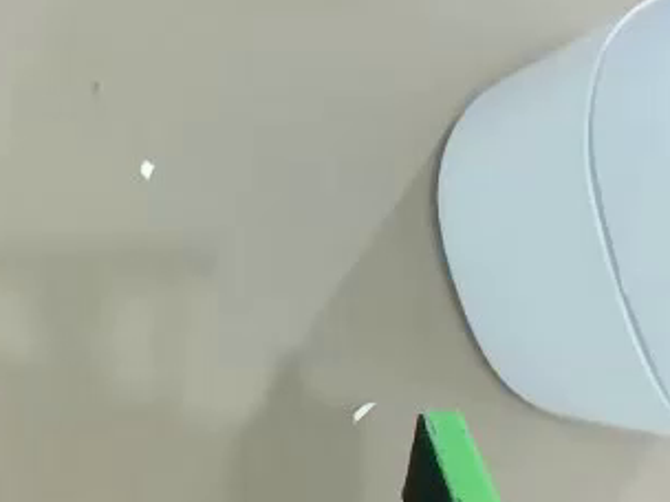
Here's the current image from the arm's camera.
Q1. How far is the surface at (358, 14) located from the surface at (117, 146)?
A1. 3.8 inches.

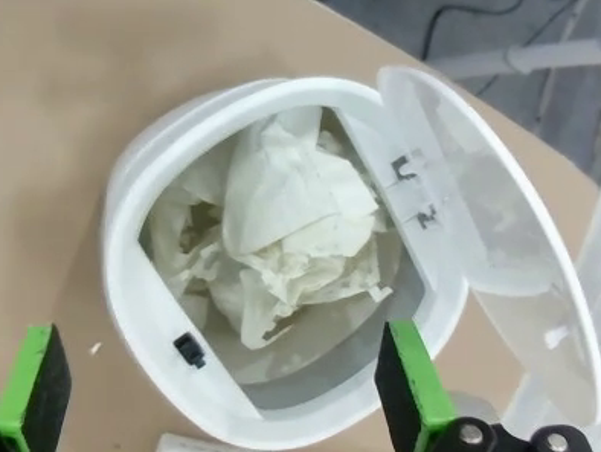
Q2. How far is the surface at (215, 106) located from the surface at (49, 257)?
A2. 6.3 inches.

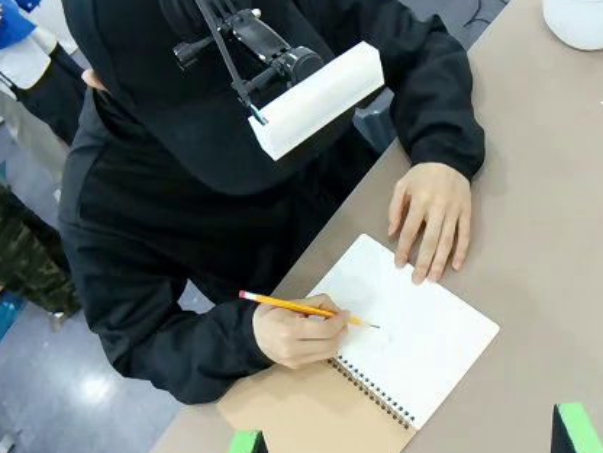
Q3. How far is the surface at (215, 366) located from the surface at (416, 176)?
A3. 12.3 inches.

